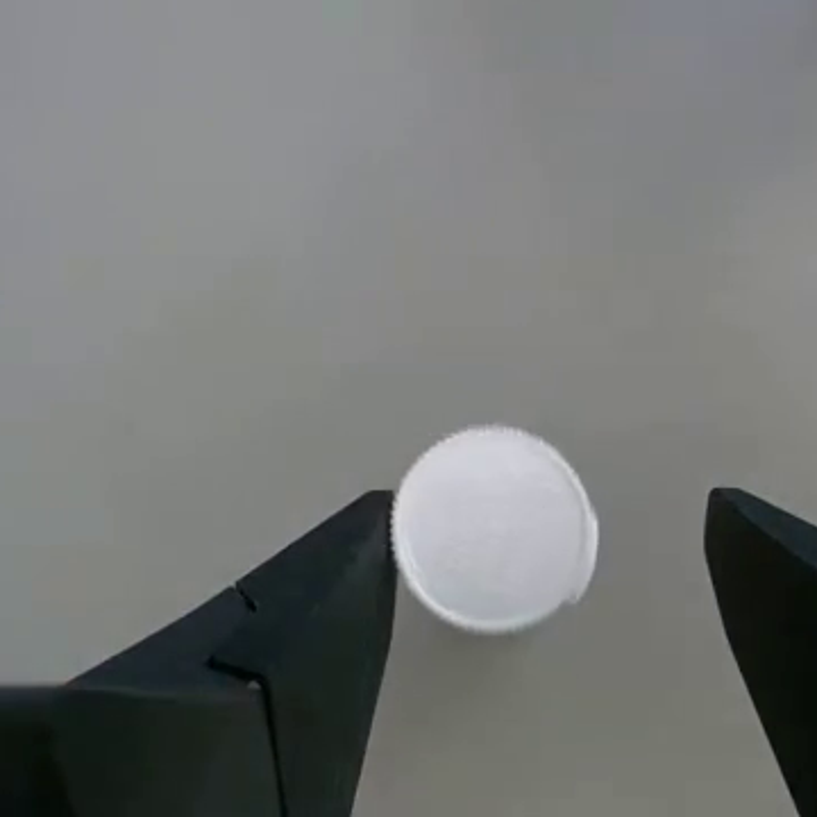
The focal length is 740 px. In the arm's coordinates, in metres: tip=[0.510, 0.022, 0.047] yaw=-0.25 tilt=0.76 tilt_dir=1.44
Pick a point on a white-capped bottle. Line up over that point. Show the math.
White-capped bottle: pixel (493, 527)
Going straight down, the gripper lands at: (570, 533)
Gap right in the picture ≈ -0.010 m
Gap up in the picture ≈ -0.002 m
Picture right, in the arm's axes = (cos(yaw), sin(yaw)) = (cos(-0.25), sin(-0.25)) = (0.969, -0.247)
Picture up, in the arm's axes = (-sin(yaw), cos(yaw)) = (0.247, 0.969)
Move = gap right * picture right + gap up * picture up = -0.010 * (0.969, -0.247) + (-0.002) * (0.247, 0.969) = (-0.010, 0.001) m
New position = tip + move = (0.510, 0.022) + (-0.010, 0.001) = (0.500, 0.023) m
Distance to move = sqrt((-0.010)^2 + 0.001^2) = 0.010 m
Lined up already (within 0.02 m)? 0.010 < 0.02, so yes
